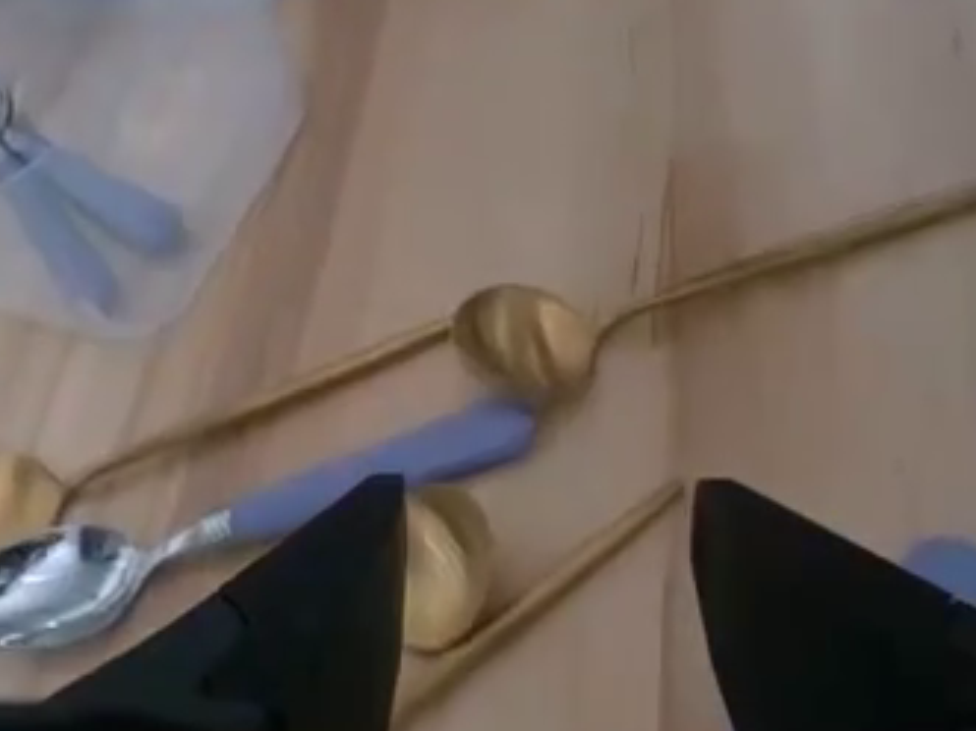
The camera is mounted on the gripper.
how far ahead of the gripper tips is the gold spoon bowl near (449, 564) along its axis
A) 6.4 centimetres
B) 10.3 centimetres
B
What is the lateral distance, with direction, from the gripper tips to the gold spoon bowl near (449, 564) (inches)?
left: 0.7 inches
